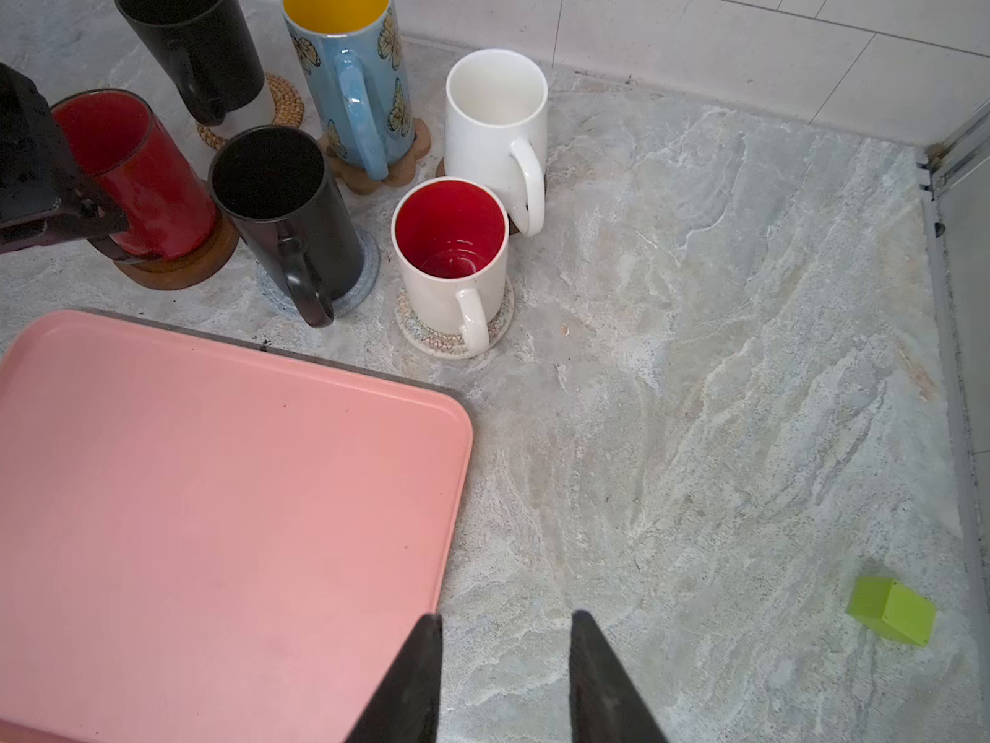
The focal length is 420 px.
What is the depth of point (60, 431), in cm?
32.9
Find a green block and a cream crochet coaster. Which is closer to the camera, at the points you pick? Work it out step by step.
Green block: at (891, 610), depth ~ 28.4 cm
Cream crochet coaster: at (426, 335), depth ~ 36.2 cm
Depths: 28.4 < 36.2
Closer: green block
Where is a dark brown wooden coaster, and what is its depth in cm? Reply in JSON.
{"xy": [181, 260], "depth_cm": 36.5}
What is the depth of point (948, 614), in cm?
31.2
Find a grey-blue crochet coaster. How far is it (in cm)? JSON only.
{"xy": [367, 270], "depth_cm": 38.0}
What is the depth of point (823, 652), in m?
0.301
